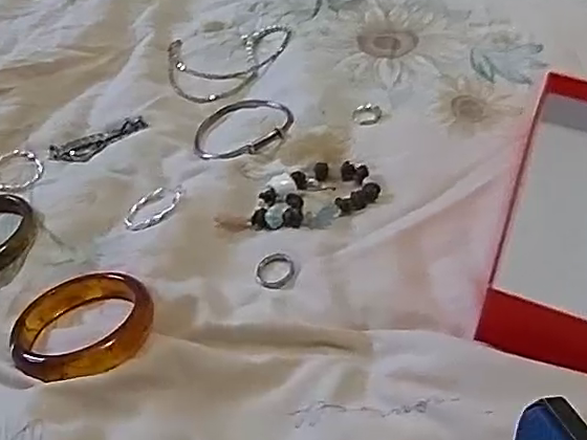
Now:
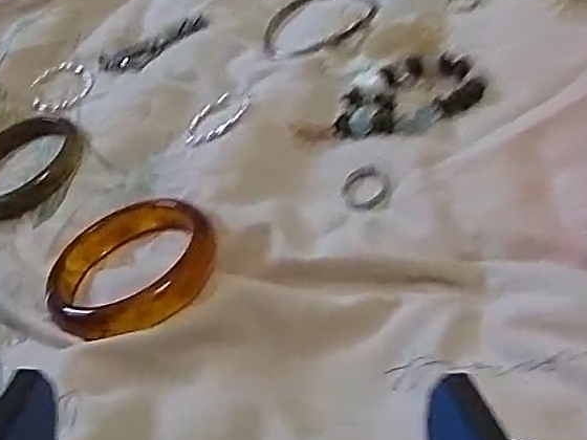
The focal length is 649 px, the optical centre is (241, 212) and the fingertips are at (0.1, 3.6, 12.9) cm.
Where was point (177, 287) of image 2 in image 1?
[121, 344]
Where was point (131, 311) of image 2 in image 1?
[83, 360]
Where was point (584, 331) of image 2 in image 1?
[450, 382]
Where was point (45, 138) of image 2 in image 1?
[2, 215]
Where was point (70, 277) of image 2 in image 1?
[29, 332]
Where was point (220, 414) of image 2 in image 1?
out of view
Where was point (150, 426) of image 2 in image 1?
out of view
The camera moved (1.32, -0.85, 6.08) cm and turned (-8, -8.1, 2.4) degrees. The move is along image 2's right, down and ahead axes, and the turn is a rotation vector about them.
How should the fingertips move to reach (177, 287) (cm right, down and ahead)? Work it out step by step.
Match in image 1: (121, 344)
Lens distortion: small
Corrected for the turn = (121, 344) rotated by (8, 8.1, -2.4) degrees = (219, 253)
Disparity in x = 219 - 177 = 42 px
Pixels from centre = 219 - 241 = -22 px
Depth = (focal length * move right - pixels from centre * move ahead) / disparity = (649 * 1.32 - (-22) * 6.08) / 42 = (856.68 - (-133.76)) / 42 = 990.44 / 42 = 23.6 cm
Right of the camera = (x - centre x) * depth / focal length = (177 - 241) * 23.6 / 649 = -2.3 cm
Down from the camera = (y - centre y) * depth / focal length = (287 - 212) * 23.6 / 649 = 2.7 cm
From the fingertips = (right, down, depth) - fingertips = (-2.3, 2.7, 23.6) - (0.1, 3.6, 12.9) = (-2.4, -0.9, 10.7) cm
Is that point where the fingertips would close? no
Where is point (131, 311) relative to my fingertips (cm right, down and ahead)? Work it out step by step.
Match in image 1: (83, 360)
Lens distortion: too large to triangulate
Depth: about 23.6 cm
Right of the camera = (x - centre x) * depth / focal length = (131 - 241) * 23.6 / 649 = -4.0 cm
Down from the camera = (y - centre y) * depth / focal length = (311 - 212) * 23.6 / 649 = 3.6 cm
From the fingertips = (right, down, depth) - fingertips = (-4.0, 3.6, 23.6) - (0.1, 3.6, 12.9) = (-4.1, 0.0, 10.7) cm
Is that point where the fingertips would close? no
